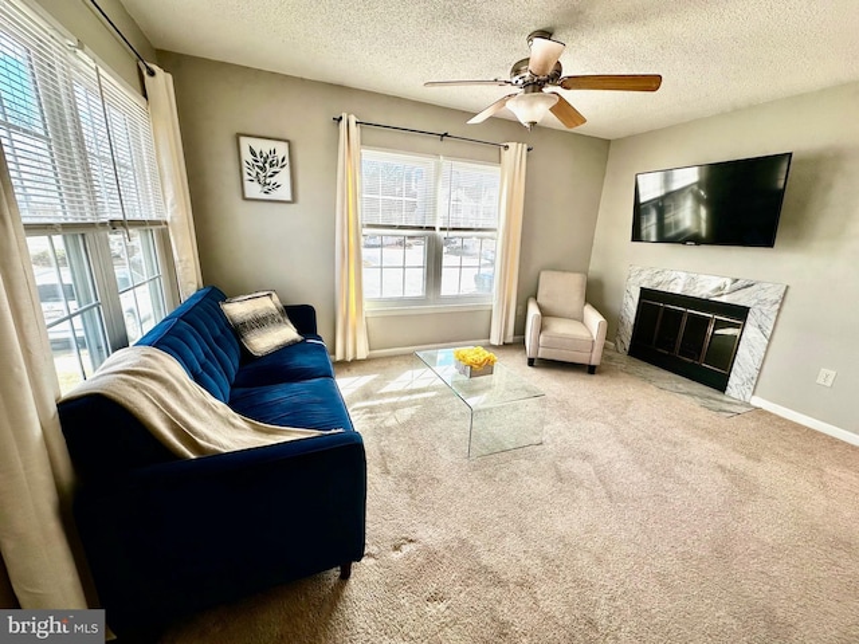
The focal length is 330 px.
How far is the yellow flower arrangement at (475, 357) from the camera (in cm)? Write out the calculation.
Endpoints: (454, 358), (495, 356)
Real size ≈ 29.7 cm
Size in pixels = √((495 − 454)² + (358 − 356)²) = 41 px
Distance = focal length × real size ÷ size in pixels = 330 × 29.7 ÷ 41 = 239.0 cm
